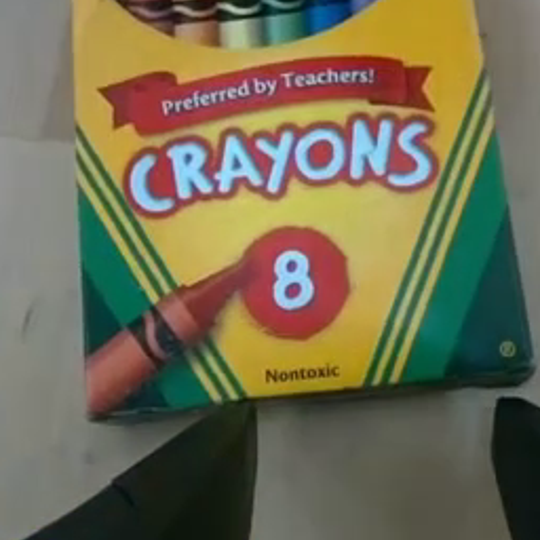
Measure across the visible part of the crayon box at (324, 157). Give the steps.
Physical span: about 6.8 cm
Opposite edges: (76, 168), (498, 150)
Span in the image = sqrt((498 - 76)^2 + (168 - 150)^2) = 422 px
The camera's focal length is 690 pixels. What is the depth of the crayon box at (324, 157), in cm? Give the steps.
Distance from the camera = focal length * physical span / span in the image = 690 * 6.8 / 422 = 11.1 cm
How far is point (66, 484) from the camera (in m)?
0.115
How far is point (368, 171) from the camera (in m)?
0.108
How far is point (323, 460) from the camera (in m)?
0.113
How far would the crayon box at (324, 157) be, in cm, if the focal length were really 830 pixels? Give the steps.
Distance from the camera = focal length * physical span / span in the image = 830 * 6.8 / 422 = 13.4 cm
